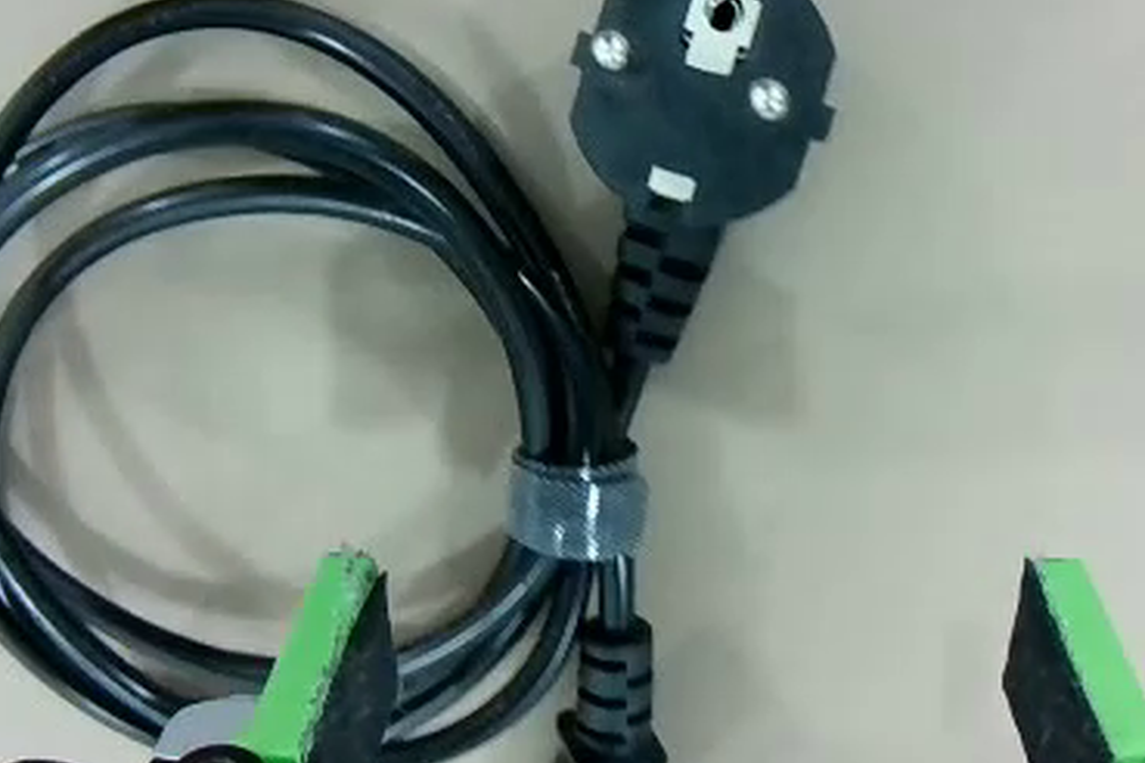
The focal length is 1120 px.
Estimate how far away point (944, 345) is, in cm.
18.5
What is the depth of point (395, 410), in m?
0.18
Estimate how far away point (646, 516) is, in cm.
18.9
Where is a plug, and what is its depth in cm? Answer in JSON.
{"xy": [709, 57], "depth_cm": 13.7}
